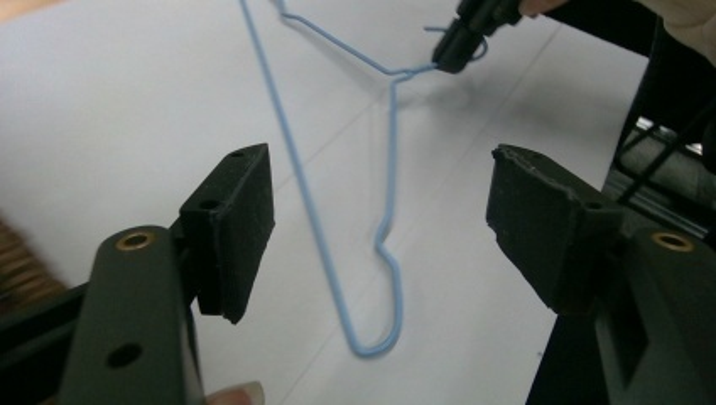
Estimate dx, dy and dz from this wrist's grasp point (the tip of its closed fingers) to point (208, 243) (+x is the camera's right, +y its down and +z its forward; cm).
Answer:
(-3.6, 1.3, -3.1)

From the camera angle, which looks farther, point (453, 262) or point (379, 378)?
point (453, 262)

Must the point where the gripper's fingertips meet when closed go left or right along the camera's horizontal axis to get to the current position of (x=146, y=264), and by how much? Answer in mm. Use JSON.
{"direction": "left", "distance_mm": 44}

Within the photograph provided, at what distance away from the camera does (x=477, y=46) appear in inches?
11.81

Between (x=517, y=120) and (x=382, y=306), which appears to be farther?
(x=517, y=120)

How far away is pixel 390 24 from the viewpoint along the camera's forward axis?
0.40 meters

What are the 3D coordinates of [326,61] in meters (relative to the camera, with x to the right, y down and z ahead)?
(-0.030, -0.134, 0.348)

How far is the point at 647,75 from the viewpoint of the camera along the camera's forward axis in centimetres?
42.3

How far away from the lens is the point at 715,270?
6.3 centimetres

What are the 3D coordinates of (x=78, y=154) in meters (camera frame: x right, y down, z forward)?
(-0.194, -0.034, 0.253)

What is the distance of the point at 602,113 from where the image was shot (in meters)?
0.36

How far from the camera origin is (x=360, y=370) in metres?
0.20

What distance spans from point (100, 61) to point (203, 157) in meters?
0.14

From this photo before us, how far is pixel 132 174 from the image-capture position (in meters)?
0.25

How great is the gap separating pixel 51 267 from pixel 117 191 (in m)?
0.06

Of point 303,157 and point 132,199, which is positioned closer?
point 132,199

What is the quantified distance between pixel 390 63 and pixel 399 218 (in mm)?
178

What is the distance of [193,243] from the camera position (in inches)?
3.04

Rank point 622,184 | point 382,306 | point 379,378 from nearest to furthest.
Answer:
1. point 379,378
2. point 382,306
3. point 622,184

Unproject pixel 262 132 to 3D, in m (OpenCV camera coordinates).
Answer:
(-0.075, -0.055, 0.288)

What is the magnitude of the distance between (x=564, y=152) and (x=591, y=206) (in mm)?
282

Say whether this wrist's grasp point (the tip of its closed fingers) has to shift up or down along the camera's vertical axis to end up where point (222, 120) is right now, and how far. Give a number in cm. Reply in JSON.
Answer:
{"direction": "up", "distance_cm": 6.0}

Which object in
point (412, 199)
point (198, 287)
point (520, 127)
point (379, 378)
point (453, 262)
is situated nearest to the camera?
point (198, 287)

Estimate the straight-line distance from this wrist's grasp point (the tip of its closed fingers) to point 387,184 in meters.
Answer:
0.17

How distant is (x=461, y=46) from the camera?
0.30m

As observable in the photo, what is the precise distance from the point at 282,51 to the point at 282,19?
0.05 meters

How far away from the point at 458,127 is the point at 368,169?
0.10 meters
